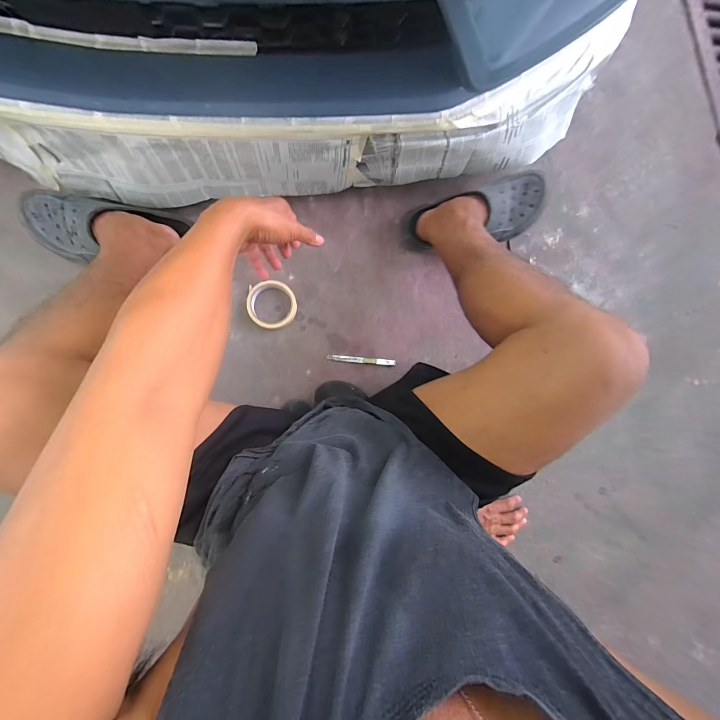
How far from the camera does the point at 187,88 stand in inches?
18.45

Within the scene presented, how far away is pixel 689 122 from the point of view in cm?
79.4

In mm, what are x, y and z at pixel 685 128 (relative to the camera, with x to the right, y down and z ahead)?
(806, -572, 790)

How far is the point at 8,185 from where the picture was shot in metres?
0.594

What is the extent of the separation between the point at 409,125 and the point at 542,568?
2.884ft

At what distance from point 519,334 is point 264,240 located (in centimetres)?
32.8

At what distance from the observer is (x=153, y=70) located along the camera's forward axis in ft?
1.476

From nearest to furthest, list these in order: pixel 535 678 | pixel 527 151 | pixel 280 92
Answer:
pixel 535 678
pixel 280 92
pixel 527 151

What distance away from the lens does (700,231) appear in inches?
32.23

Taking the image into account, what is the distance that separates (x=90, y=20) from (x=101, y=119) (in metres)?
0.106

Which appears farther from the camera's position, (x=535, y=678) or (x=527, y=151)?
(x=527, y=151)

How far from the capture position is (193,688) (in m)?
0.140

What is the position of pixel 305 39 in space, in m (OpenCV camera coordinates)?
(-0.077, -0.456, 0.453)

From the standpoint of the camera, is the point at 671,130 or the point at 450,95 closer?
the point at 450,95

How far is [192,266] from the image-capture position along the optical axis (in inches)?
10.78

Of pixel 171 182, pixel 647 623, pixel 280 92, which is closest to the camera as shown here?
pixel 280 92

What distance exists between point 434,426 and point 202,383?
288mm

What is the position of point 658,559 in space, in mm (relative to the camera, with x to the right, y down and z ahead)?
(665, 446, 712)

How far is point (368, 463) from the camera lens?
1.252 feet

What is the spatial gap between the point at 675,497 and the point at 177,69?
125.0 cm

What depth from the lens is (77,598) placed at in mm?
140

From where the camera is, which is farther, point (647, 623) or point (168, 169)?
point (647, 623)

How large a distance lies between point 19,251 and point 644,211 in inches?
52.22
